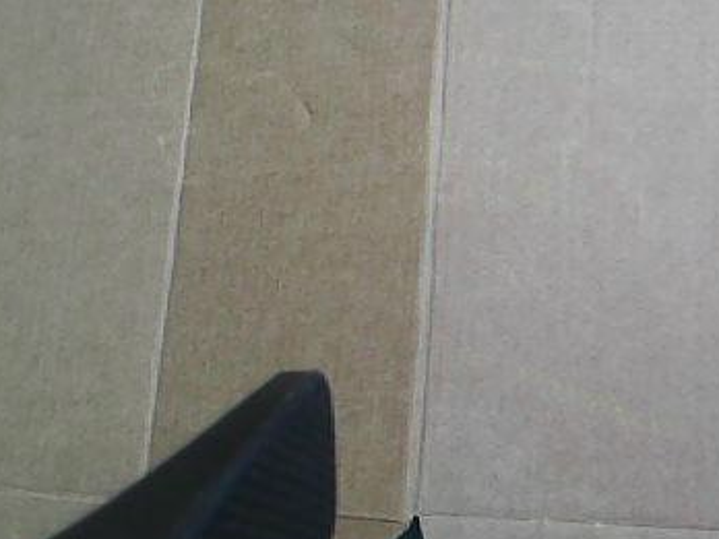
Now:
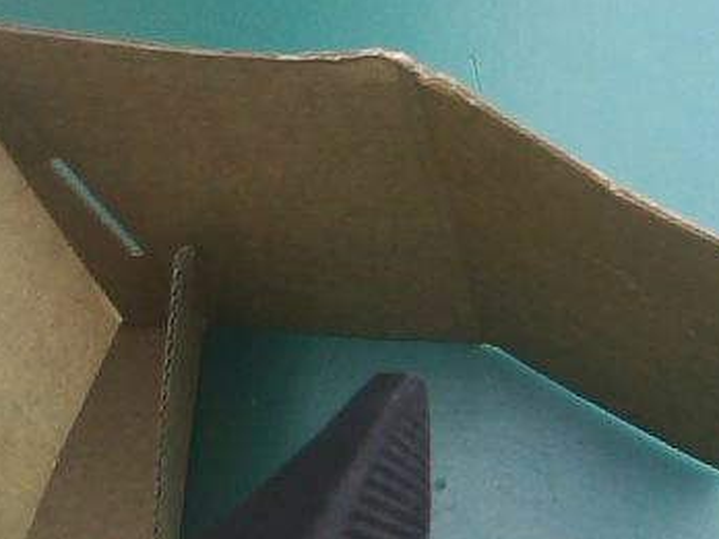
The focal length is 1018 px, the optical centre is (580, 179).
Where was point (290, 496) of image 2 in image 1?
on the gripper
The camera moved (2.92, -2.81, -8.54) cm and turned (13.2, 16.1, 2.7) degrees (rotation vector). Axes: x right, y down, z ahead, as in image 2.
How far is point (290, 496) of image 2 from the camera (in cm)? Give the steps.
In image 1: it moves with the camera, so can't triangulate
Depth by eye ≈ 8.9 cm
